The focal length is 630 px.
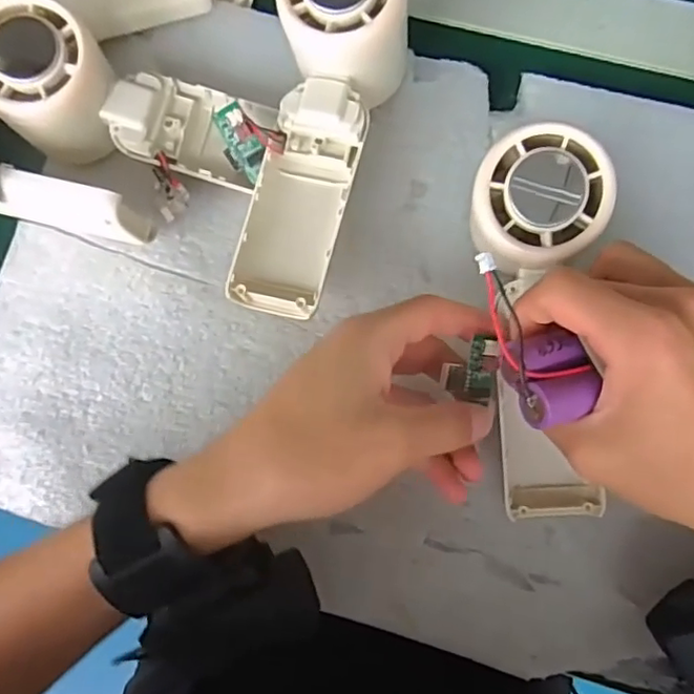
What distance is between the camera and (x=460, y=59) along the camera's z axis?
13.09 inches

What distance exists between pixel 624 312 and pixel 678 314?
19 mm

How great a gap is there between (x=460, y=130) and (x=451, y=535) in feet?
0.654

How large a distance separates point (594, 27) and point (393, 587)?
0.300 m

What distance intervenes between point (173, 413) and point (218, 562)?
0.095 m

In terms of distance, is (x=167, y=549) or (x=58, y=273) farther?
(x=58, y=273)

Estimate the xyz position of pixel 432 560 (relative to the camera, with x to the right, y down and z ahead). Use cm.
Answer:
(4.0, 10.0, 28.2)

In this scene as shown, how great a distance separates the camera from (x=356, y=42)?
11.34 inches

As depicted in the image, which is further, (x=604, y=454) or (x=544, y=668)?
(x=544, y=668)

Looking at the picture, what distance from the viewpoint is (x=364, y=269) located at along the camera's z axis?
0.318m

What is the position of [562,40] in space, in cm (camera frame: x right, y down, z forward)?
(11.3, -15.7, 33.7)

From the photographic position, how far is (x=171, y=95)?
323 millimetres

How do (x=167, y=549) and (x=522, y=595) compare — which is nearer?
(x=167, y=549)

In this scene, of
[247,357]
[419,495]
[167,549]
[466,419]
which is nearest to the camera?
[167,549]

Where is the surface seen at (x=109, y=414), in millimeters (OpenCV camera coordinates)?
(-118, 35, 319)

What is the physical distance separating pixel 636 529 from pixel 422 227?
0.176 m

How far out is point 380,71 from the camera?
31.2cm

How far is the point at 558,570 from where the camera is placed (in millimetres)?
276

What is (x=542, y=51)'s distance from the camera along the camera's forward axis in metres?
0.340

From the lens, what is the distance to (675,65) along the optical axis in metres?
0.327

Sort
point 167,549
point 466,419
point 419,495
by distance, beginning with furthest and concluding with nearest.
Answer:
point 419,495 → point 466,419 → point 167,549

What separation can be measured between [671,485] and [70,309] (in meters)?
0.286

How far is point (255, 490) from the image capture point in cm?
21.4
